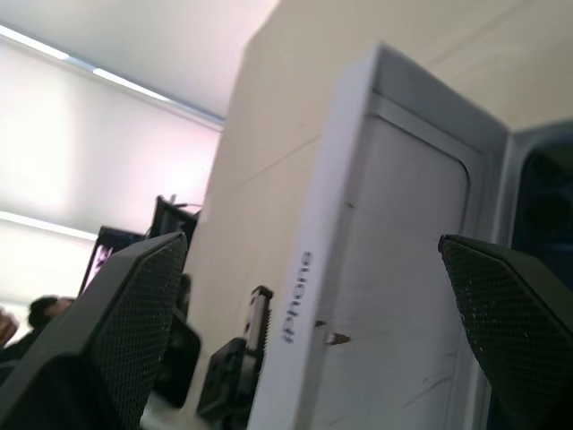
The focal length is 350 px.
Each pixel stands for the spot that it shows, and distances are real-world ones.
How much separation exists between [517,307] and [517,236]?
0.084 m

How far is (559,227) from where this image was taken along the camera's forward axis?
0.127 meters

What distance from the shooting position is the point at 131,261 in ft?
0.240

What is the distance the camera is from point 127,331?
6.4 cm

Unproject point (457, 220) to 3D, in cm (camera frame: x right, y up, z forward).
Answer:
(7.0, -0.3, 14.2)

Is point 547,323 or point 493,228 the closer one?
point 547,323

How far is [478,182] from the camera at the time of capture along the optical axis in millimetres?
150

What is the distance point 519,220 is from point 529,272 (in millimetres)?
82

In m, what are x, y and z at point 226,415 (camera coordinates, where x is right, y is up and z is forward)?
(-0.029, -0.105, 0.184)

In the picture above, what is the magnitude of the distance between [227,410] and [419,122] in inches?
6.53

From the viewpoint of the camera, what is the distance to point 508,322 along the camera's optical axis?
0.071 metres

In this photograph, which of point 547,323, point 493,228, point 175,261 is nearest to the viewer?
point 547,323

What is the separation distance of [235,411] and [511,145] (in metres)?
0.183

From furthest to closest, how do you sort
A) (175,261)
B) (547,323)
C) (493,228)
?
(493,228), (175,261), (547,323)

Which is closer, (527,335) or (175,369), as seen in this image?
(527,335)

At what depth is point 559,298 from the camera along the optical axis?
6.5cm

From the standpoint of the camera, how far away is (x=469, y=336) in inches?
3.51

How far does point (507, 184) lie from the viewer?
0.479 ft

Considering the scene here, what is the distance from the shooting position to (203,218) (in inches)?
29.15

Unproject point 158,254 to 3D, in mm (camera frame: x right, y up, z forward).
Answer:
(-28, -9, 80)

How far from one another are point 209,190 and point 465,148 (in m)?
0.638

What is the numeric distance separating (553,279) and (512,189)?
0.088m

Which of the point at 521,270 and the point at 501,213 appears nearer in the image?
the point at 521,270
